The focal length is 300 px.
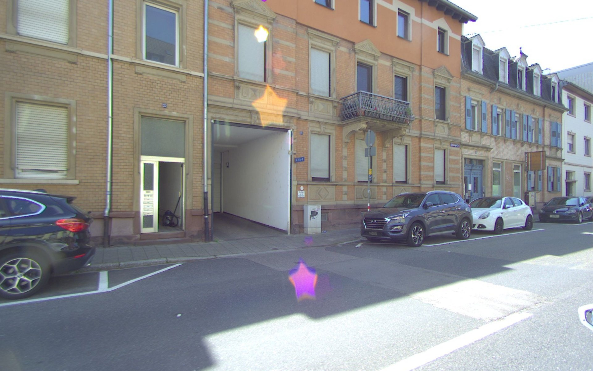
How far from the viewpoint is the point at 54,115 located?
25.6 feet

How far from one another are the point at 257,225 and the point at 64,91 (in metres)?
7.70

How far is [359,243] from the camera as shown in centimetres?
952

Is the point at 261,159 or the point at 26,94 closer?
the point at 26,94

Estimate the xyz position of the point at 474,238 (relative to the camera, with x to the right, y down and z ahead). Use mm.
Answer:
(5753, 1602, 9933)

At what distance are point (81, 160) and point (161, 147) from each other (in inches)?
79.2

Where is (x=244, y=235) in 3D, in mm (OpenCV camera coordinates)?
(-1896, 1583, 10599)

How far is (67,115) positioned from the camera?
25.7 ft

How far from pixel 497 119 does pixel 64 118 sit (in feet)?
75.6

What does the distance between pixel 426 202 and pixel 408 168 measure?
5.90 meters

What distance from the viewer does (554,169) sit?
2426cm

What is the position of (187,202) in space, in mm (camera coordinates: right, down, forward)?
(-3405, 430, 9273)

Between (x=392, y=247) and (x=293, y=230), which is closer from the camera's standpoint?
(x=392, y=247)

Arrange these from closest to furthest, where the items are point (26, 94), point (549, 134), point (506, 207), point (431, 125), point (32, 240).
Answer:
point (32, 240)
point (26, 94)
point (506, 207)
point (431, 125)
point (549, 134)

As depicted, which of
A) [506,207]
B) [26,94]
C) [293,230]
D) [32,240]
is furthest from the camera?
[506,207]

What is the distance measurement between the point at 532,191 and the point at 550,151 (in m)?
5.13

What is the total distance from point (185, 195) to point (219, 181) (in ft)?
28.6

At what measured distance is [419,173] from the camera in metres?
15.4

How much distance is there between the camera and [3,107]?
23.5 feet

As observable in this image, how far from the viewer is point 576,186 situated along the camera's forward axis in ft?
88.1

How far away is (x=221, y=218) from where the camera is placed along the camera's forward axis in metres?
14.6

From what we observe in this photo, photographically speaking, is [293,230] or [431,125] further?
[431,125]

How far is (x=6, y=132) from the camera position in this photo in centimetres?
716
